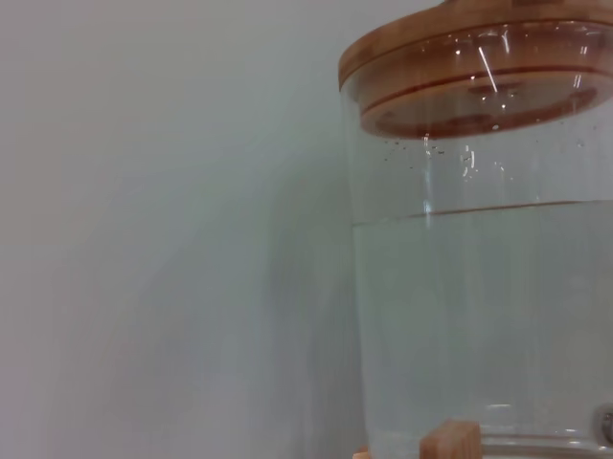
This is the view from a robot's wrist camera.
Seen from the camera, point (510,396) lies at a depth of 25.1 cm.
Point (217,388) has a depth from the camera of 38.3 cm.
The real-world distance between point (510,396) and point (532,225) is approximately 7.4 cm.
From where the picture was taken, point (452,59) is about 25.8 cm away.
